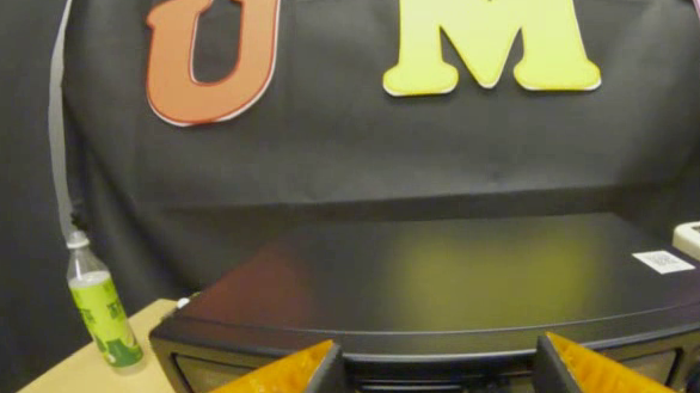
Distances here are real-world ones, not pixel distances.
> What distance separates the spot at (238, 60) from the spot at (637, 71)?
The distance is about 64.9 centimetres.
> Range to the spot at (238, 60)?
Its depth is about 58.7 centimetres.
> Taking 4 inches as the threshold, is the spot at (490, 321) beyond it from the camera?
Yes
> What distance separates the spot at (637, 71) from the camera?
Around 44.6 centimetres.
